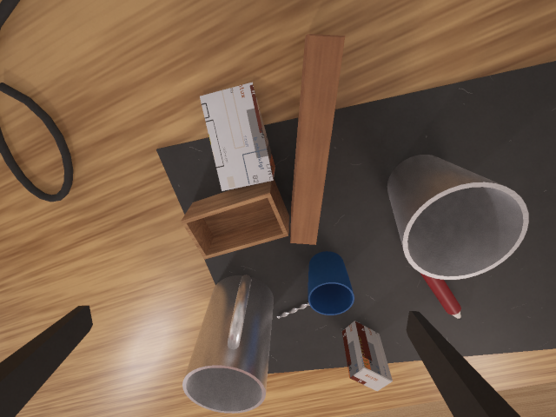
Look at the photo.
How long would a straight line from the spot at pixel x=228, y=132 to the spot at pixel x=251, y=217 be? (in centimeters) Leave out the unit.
8
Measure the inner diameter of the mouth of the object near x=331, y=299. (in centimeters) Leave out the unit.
4
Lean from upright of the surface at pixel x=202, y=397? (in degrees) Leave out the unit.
0
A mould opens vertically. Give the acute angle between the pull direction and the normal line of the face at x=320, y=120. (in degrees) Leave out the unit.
0
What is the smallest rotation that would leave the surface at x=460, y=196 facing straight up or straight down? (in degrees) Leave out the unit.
82
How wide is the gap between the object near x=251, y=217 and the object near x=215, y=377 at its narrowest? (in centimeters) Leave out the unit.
3
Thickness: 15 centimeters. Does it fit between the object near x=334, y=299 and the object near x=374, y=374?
no
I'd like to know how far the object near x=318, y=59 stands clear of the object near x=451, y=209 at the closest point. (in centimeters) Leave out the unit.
5
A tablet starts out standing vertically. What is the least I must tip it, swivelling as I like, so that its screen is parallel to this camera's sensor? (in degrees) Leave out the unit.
60
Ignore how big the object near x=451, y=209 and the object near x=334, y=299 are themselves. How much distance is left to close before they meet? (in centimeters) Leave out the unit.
7
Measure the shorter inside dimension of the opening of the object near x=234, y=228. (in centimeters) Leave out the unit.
4
